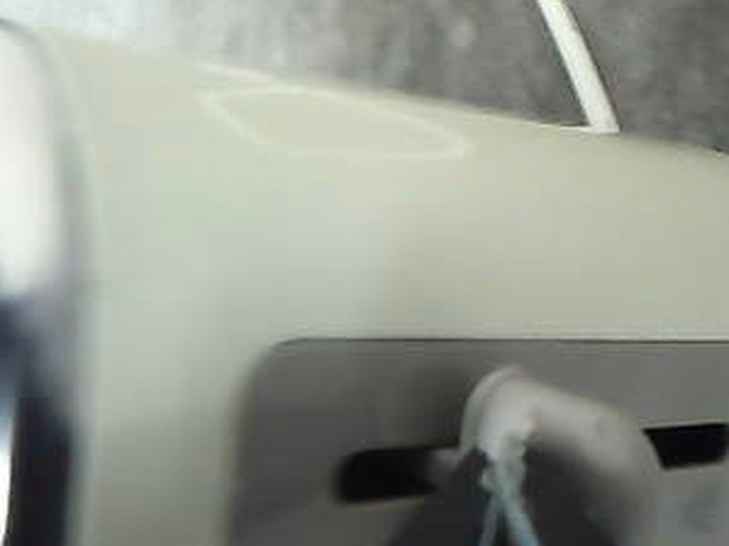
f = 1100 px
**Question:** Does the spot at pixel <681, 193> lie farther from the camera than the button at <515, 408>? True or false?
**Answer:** True.

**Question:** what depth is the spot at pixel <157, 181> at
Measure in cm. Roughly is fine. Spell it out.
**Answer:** Thirteen centimetres.

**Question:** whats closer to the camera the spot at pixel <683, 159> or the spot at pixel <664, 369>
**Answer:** The spot at pixel <664, 369>.

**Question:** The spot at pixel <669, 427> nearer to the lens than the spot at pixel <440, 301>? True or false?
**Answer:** False.

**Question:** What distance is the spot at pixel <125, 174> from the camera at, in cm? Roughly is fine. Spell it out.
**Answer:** Thirteen centimetres.

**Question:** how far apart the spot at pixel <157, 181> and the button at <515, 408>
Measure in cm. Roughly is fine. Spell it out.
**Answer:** Five centimetres.

